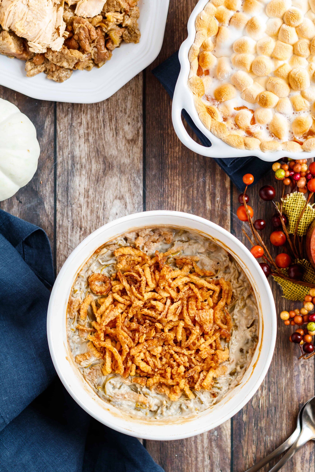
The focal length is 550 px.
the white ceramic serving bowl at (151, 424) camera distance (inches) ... 20.7
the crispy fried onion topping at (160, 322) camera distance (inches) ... 21.4
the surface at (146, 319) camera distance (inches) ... 21.4
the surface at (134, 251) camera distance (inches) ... 21.4
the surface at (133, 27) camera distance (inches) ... 21.5
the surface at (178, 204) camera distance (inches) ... 23.3
